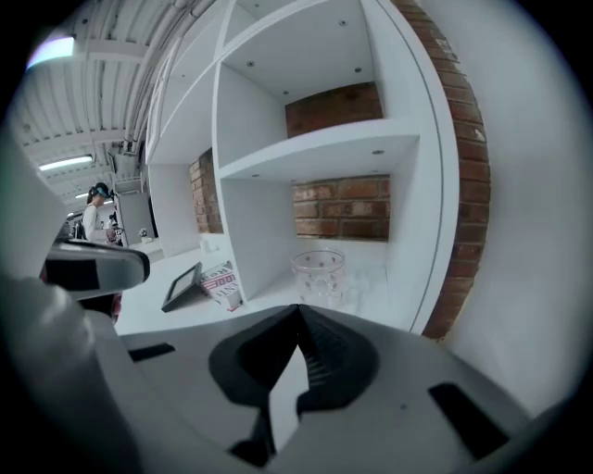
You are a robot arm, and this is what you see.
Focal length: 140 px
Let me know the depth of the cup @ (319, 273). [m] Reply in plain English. Looking through the camera, the cup @ (319, 273) is about 0.196 metres away.
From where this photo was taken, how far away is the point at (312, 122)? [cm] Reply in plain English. The range from the camera to the point at (312, 122) is 38.1 centimetres.
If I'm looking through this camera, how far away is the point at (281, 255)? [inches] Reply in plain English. The point at (281, 255) is at a depth of 14.1 inches.
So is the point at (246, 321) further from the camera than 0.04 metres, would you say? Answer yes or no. yes
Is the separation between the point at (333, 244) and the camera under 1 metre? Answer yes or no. yes
